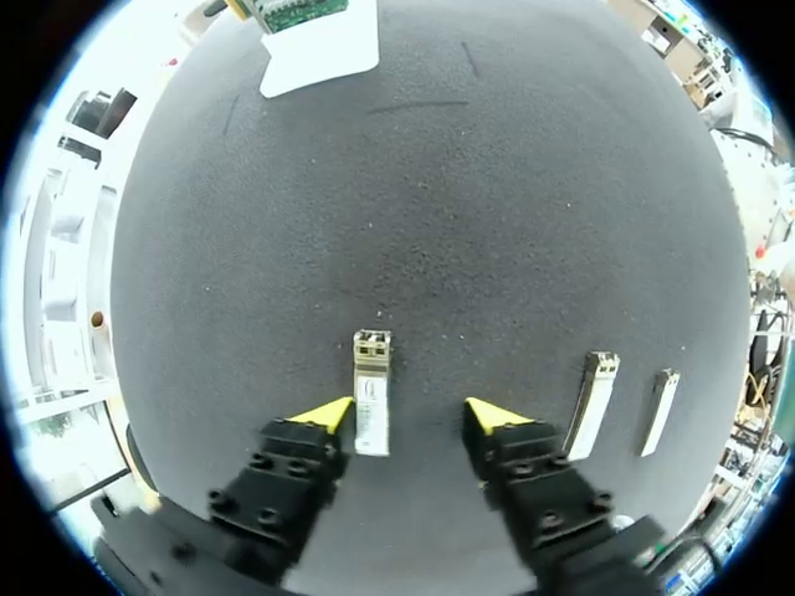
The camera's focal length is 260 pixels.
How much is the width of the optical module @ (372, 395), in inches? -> Around 0.5 in.
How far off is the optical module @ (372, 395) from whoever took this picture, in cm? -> Around 10.2 cm.
